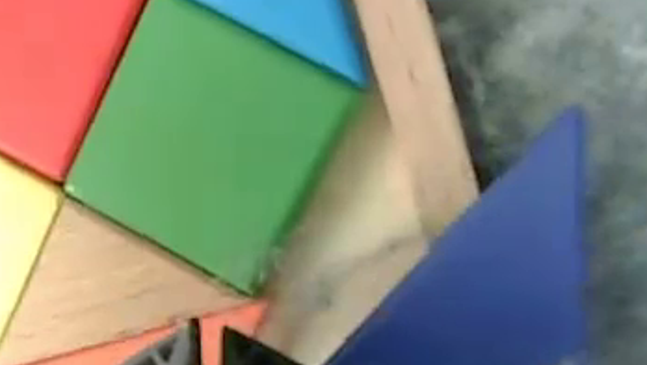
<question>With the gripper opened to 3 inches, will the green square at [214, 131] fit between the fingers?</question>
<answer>yes</answer>
